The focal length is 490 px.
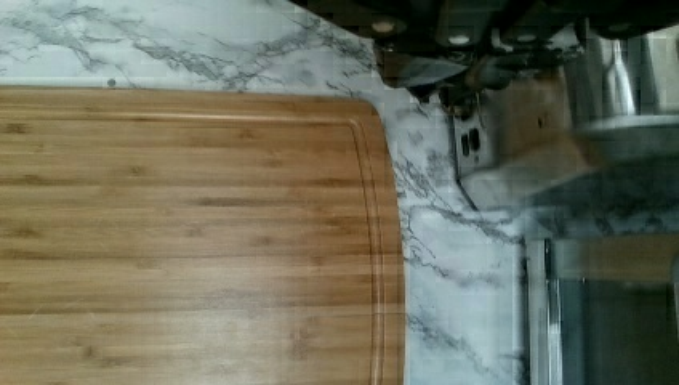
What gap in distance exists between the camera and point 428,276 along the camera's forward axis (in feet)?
1.310

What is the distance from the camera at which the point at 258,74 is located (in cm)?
40.2

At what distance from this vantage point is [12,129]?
0.349m

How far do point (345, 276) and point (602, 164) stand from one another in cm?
19.2

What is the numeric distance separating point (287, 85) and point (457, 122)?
140mm

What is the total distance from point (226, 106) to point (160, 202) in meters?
0.086

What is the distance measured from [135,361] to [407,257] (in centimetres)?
21.2

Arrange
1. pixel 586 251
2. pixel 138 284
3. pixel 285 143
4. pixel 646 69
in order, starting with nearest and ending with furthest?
pixel 646 69 → pixel 586 251 → pixel 138 284 → pixel 285 143

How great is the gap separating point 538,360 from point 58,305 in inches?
13.55

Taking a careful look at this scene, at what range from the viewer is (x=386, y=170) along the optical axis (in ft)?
1.279

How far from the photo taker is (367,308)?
369 millimetres

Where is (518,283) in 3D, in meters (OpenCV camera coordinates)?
(0.142, 0.079, 0.410)

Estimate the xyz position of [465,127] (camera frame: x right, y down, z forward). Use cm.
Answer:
(8.8, -4.5, 37.0)

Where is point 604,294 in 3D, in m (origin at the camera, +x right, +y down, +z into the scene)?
(0.182, 0.075, 0.350)

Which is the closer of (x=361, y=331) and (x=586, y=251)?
(x=586, y=251)

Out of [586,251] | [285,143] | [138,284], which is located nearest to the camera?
[586,251]

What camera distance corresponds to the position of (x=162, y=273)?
0.350 m

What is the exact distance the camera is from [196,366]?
0.344 meters

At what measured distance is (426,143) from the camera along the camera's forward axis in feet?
1.371

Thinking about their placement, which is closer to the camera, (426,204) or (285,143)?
(285,143)

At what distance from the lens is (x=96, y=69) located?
0.382m

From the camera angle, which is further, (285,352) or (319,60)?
(319,60)

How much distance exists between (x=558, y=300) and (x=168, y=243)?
11.19 inches
